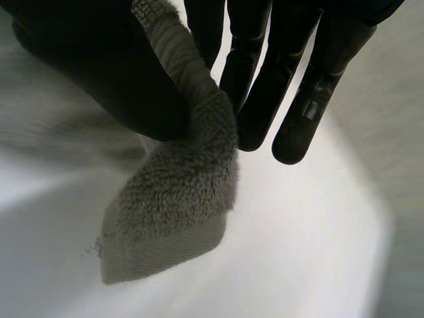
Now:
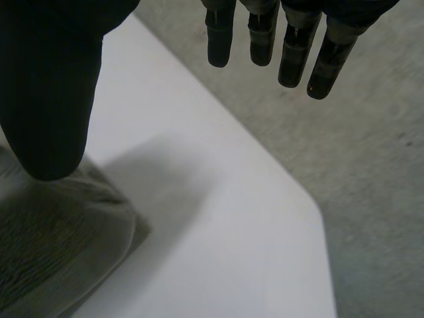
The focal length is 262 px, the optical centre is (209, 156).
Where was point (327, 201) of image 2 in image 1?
[395, 221]
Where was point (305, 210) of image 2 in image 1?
[366, 223]
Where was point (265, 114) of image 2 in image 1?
[354, 125]
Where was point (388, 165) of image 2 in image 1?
out of view
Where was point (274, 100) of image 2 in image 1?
[367, 114]
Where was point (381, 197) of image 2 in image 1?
out of view
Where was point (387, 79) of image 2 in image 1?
out of view
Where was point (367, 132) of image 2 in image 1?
out of view
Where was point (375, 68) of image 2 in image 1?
out of view
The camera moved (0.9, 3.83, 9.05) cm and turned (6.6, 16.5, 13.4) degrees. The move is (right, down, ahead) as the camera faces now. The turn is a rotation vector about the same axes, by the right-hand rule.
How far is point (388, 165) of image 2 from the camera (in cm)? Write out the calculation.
In image 1: out of view, so can't triangulate
Depth ≈ 51.2 cm
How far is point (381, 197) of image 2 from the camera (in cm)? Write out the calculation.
In image 1: out of view, so can't triangulate
Depth ≈ 53.7 cm
